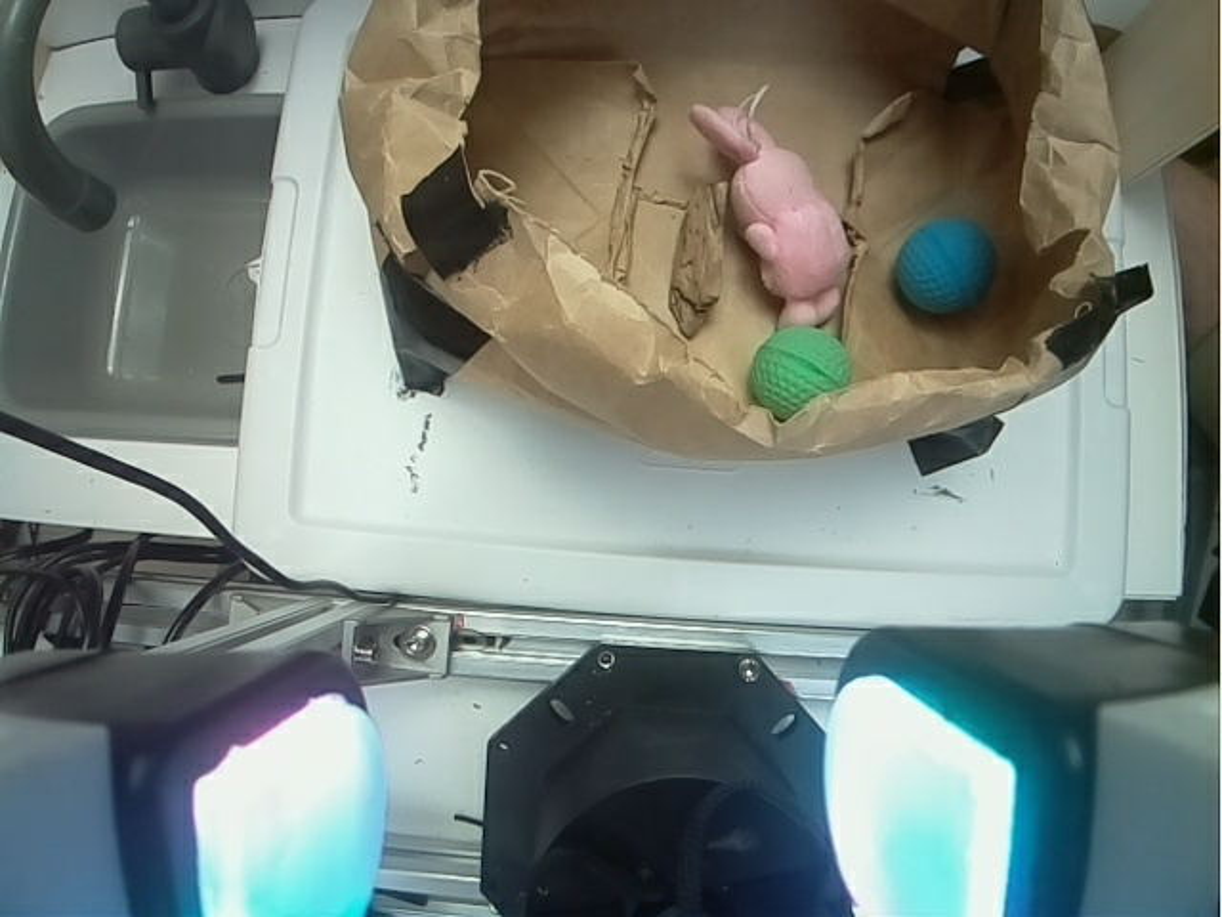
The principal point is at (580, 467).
Along the camera axes (x right, y up, z forward), how far is the wood chip from the camera in each direction? Give signed values in centimetres. Answer: (5.0, 8.4, 26.8)
